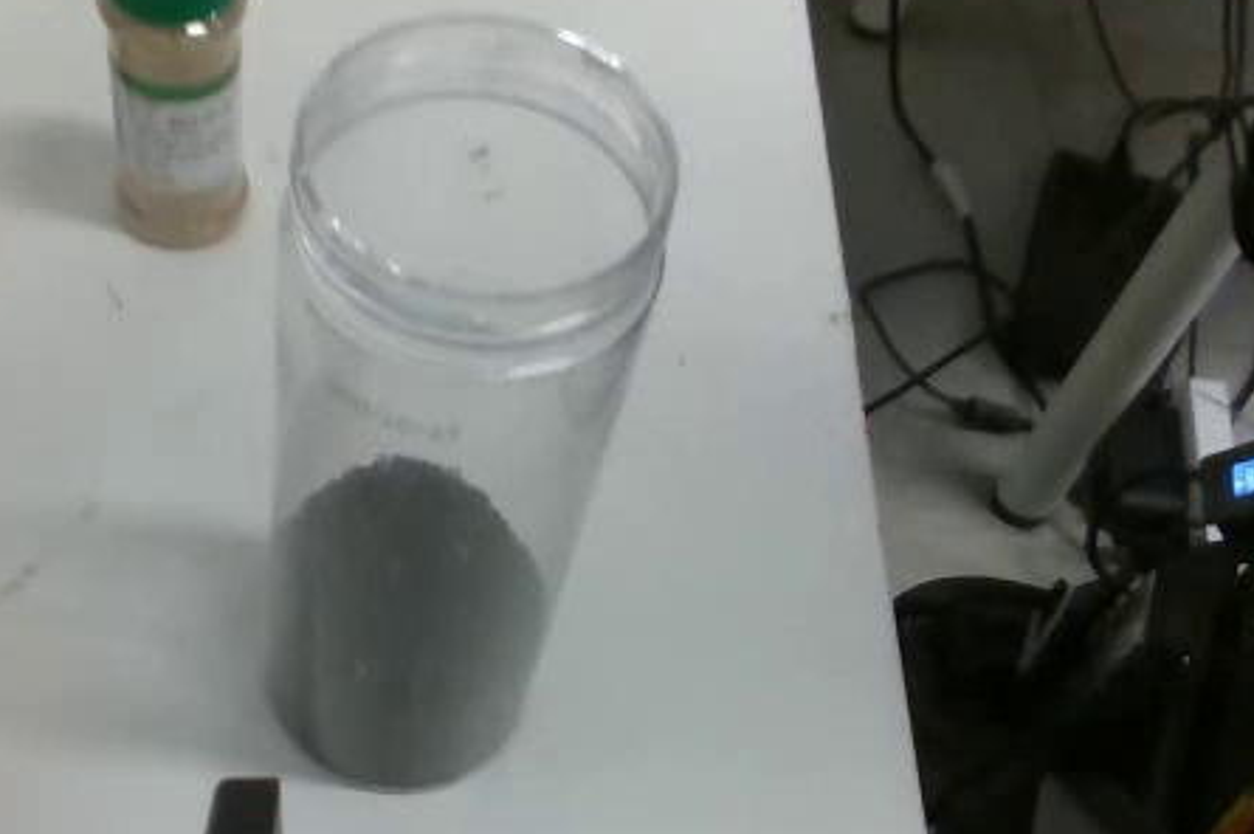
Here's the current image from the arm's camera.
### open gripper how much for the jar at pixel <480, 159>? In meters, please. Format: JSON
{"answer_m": 0.06}

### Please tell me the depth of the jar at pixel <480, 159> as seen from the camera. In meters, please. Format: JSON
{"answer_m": 0.28}

